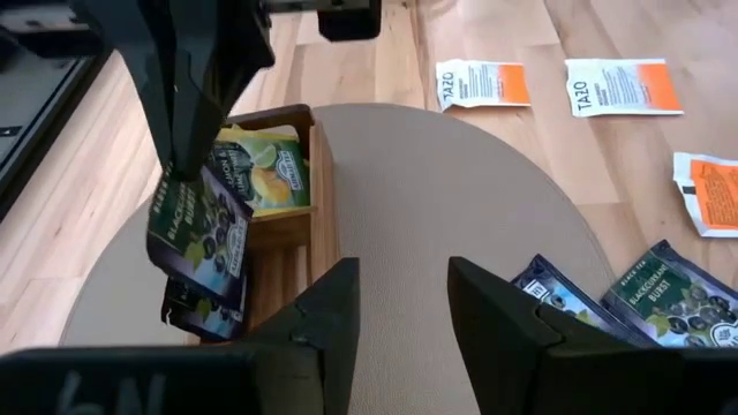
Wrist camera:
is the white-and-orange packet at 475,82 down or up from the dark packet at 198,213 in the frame Up
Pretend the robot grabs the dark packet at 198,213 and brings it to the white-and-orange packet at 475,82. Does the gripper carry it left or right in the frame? Right
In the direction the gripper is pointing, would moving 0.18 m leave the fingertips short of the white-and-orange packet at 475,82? Yes
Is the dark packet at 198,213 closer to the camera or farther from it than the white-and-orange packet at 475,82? Closer
